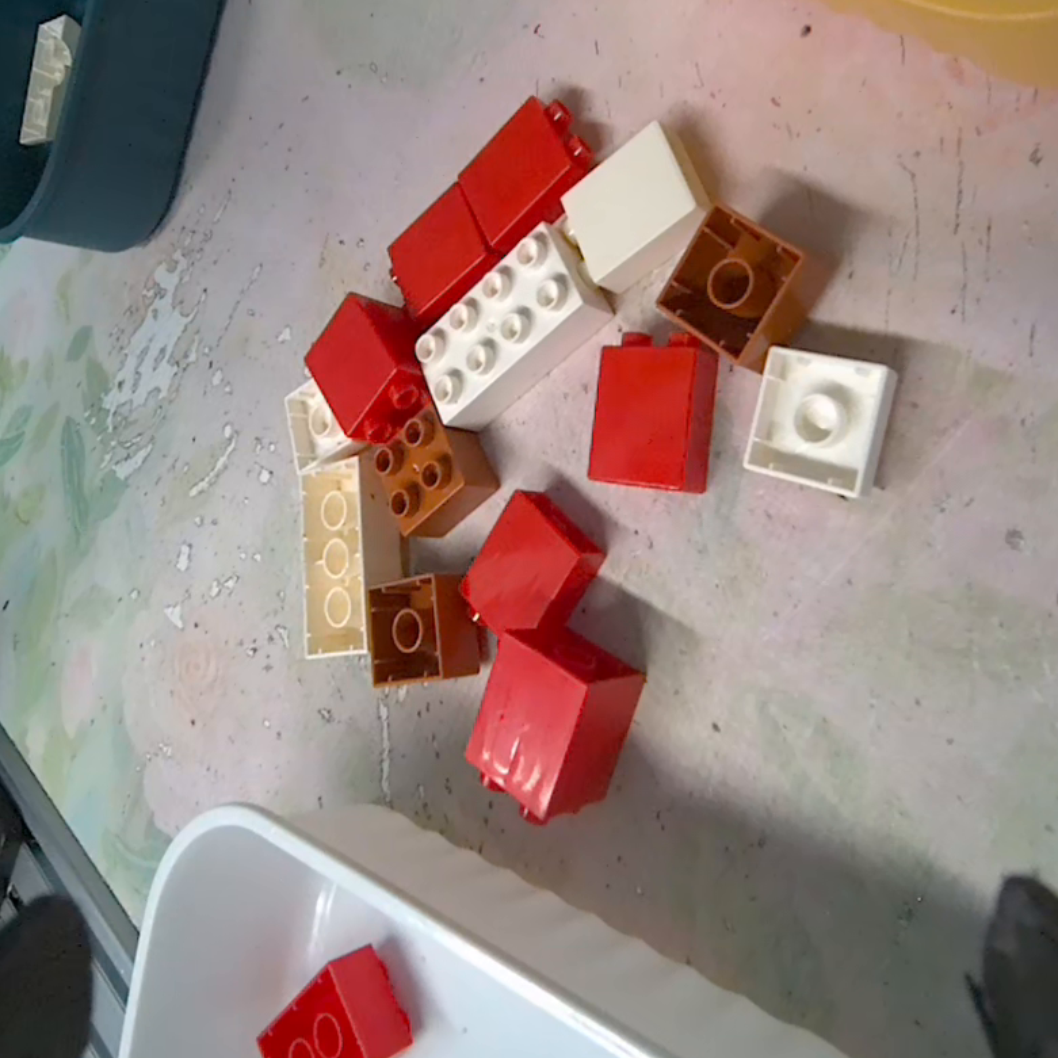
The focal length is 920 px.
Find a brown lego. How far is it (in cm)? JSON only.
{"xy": [729, 297], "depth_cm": 25.7}
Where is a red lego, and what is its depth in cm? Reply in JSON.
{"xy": [340, 1031], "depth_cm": 29.5}
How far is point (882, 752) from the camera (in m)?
0.230
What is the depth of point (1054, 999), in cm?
8.0
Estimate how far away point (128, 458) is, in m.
0.457
